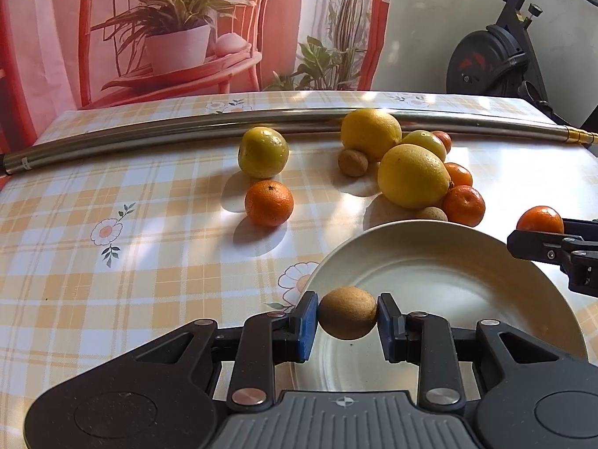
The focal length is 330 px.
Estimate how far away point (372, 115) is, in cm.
30.9
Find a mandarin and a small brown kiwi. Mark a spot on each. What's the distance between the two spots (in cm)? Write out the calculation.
Mandarin: at (269, 204), depth ≈ 23.7 cm
Small brown kiwi: at (348, 312), depth ≈ 13.5 cm
Gap in the image plane ≈ 7.6 cm
Depth gap = 23.7 − 13.5 = 10.2 cm
Distance = √(gap in the image plane² + depth gap²) = √(7.6² + 10.2²) = 12.7 cm
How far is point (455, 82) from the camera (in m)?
1.348
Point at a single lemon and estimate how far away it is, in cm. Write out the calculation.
Location: (263, 152)
Edge pixels: (238, 148), (287, 159)
Size in the image = √((287 − 238)² + (159 − 148)²) = 50 px
True size ≈ 4.4 cm
Depth = focal length × true size ÷ size in the image = 330 × 4.4 ÷ 50 = 29.0 cm
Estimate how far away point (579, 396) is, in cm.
5.0
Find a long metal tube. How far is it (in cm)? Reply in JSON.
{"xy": [176, 133], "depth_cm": 30.8}
